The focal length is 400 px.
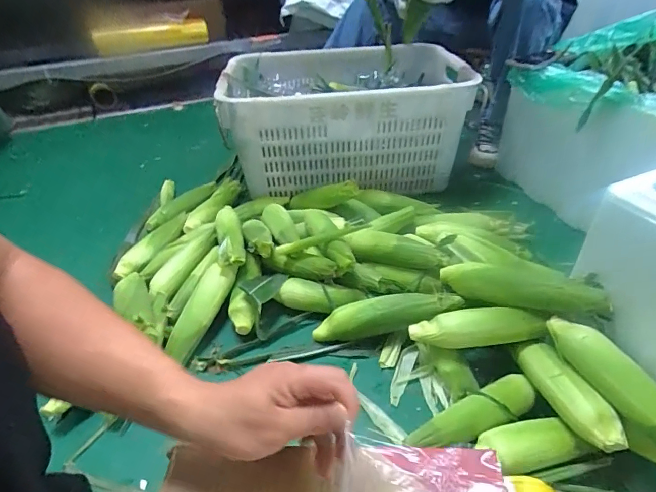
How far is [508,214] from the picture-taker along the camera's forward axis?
37.94 inches

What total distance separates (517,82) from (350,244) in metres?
0.599

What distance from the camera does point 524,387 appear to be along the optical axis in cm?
56.8

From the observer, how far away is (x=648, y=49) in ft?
3.312

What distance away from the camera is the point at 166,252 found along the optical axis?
86.1 centimetres

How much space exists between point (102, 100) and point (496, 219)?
1.629m

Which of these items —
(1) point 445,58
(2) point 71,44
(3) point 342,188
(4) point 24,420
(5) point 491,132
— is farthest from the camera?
(2) point 71,44

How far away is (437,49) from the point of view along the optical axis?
3.722 ft

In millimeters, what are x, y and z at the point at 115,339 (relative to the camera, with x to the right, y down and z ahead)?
(-180, 79, 342)

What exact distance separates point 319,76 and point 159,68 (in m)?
0.871

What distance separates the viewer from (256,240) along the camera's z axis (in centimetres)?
76.5

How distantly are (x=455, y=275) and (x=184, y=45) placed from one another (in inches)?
59.80

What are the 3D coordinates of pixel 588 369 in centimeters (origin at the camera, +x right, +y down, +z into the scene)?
(33.2, 15.8, 51.5)

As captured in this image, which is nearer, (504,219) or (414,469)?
(414,469)

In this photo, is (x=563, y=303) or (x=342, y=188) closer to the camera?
(x=563, y=303)

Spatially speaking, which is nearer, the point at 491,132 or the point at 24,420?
the point at 24,420

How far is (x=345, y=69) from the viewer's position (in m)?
1.083

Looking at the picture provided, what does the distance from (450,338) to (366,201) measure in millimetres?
469

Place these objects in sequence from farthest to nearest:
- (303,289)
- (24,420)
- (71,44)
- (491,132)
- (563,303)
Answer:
(71,44) → (491,132) → (303,289) → (563,303) → (24,420)

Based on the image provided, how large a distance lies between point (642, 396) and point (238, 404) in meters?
0.463

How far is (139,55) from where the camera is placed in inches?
64.68

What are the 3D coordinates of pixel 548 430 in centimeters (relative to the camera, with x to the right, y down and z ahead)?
(28.5, 23.8, 52.1)

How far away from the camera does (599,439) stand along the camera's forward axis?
48.1 centimetres
